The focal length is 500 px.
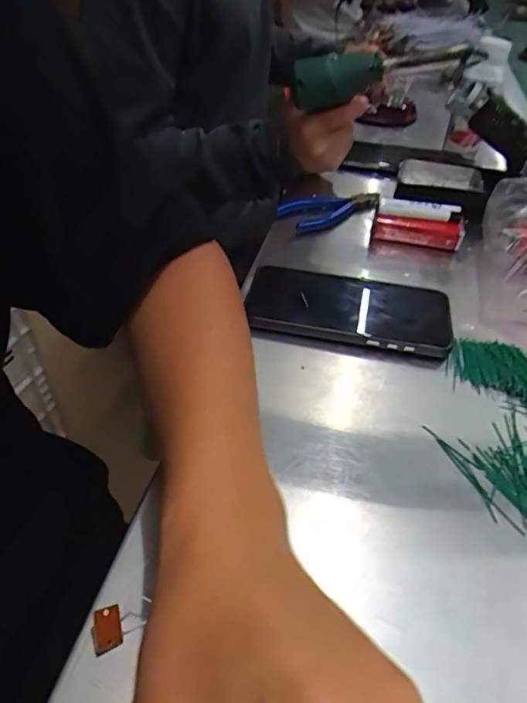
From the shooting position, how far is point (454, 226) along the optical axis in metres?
0.487

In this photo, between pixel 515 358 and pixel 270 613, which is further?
pixel 515 358

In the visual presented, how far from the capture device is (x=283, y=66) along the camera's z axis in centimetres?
89.0

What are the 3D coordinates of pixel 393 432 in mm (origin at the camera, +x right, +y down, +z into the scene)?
(87, 54, 331)

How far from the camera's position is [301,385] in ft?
1.165

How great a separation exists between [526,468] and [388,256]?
27.0 cm

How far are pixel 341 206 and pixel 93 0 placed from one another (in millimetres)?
339

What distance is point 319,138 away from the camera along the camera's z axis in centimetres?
53.4

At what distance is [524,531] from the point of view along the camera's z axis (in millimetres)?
279

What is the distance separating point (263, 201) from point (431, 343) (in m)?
0.519

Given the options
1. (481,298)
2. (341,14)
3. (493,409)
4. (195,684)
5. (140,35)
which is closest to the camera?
(195,684)

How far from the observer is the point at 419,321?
1.304ft

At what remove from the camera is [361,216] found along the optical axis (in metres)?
0.538

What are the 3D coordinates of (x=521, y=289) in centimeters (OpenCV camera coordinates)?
(21.9, -5.3, 42.3)

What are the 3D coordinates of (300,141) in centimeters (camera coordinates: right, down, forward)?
(4.1, -23.6, 56.1)

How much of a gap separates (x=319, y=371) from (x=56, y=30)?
0.837 feet

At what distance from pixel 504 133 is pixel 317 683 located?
0.522 m

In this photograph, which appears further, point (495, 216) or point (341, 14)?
point (341, 14)

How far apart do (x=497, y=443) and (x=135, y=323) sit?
0.244 m

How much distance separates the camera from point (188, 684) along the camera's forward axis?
0.150 meters

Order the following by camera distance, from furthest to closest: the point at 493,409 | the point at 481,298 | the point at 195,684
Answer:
the point at 481,298 > the point at 493,409 > the point at 195,684

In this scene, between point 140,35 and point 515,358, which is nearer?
point 515,358

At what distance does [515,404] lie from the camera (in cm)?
34.8
